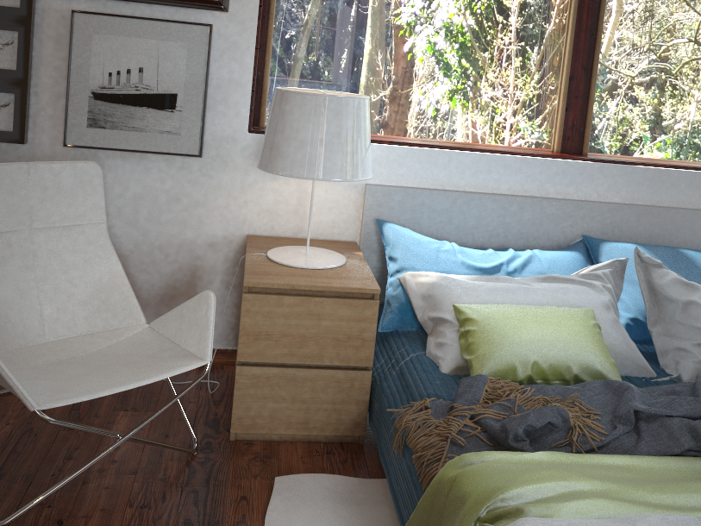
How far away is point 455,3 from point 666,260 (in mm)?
1321

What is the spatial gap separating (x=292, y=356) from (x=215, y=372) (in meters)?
0.65

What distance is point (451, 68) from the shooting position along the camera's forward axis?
3.02 metres

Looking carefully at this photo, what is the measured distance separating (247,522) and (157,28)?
1.67 meters

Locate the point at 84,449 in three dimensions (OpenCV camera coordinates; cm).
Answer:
(-79, 54, 238)

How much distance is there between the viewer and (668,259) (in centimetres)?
298

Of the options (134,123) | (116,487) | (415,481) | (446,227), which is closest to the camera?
(415,481)

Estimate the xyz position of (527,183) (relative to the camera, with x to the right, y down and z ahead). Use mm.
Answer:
(720, -321, 3045)

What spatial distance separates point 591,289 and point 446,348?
0.58 metres

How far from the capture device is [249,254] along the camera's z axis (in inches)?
105

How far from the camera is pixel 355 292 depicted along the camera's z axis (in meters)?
2.43

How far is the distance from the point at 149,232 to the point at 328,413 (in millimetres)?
1000

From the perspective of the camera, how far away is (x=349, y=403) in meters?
2.50

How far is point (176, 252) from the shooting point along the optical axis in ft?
9.68

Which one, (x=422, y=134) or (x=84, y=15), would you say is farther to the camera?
(x=422, y=134)

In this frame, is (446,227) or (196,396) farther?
(446,227)

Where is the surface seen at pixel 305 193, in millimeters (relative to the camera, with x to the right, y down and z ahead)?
(-175, -270, 2947)

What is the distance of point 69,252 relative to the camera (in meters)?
2.47

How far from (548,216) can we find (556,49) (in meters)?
0.70

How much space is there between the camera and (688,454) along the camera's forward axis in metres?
1.89

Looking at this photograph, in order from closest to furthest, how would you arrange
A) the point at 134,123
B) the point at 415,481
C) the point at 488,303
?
the point at 415,481 → the point at 488,303 → the point at 134,123

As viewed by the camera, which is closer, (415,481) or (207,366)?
(415,481)

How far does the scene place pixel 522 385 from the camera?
7.13 ft
